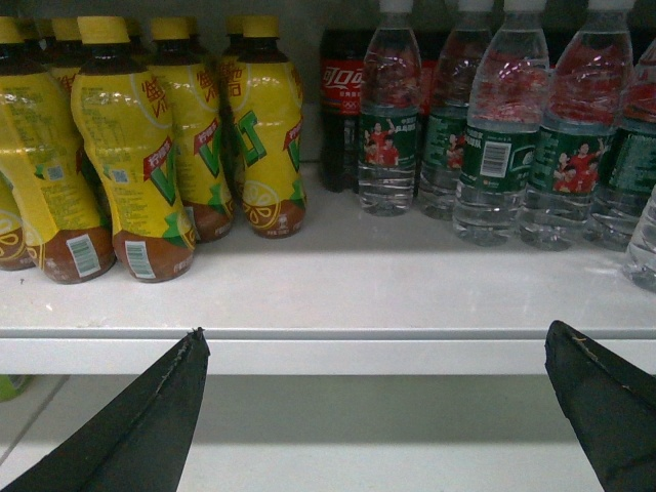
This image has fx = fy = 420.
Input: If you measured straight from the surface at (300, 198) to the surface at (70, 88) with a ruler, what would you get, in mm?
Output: about 213 mm
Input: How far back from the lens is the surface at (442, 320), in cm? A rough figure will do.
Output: about 32 cm
